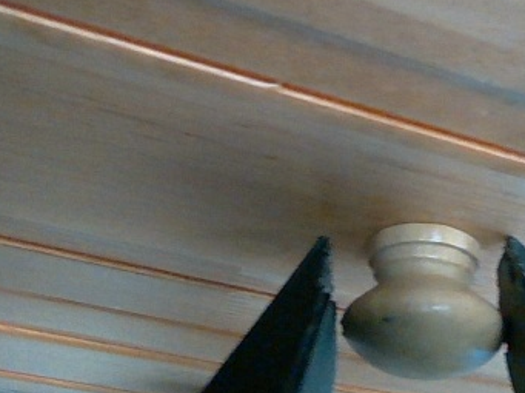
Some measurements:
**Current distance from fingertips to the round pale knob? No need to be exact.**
about 2 centimetres

